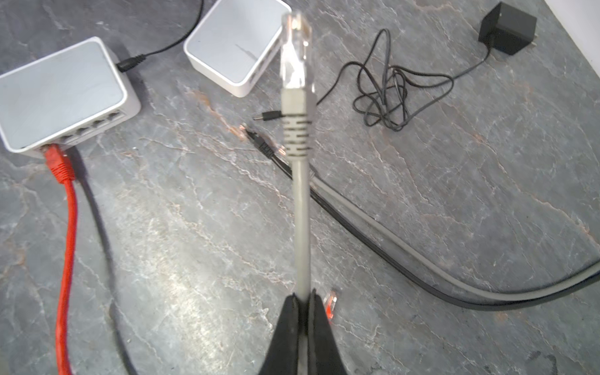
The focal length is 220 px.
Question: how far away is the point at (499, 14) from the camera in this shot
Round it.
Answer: ~10 inches

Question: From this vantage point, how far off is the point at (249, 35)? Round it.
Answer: ~9 inches

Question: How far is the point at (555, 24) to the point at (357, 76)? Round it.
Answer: ~12 inches

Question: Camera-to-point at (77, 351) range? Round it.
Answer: ~8 inches

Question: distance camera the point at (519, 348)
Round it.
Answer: ~9 inches

